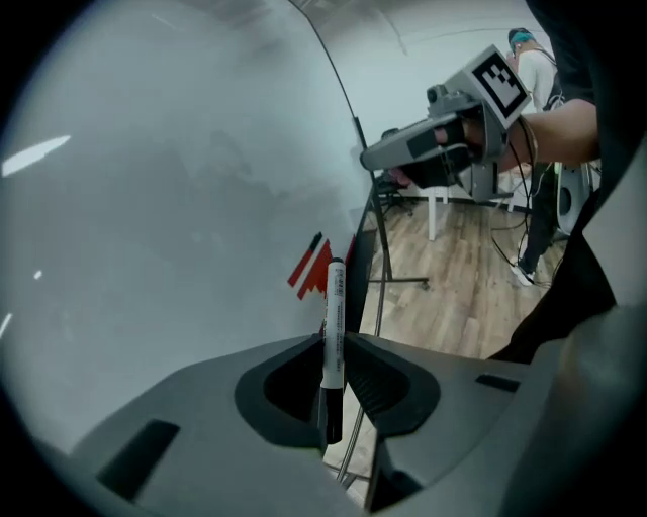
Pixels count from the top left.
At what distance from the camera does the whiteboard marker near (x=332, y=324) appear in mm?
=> 108 millimeters
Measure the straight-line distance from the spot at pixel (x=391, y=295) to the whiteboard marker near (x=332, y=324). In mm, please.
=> 1121 millimeters
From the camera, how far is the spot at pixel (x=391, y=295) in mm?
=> 1093 millimeters
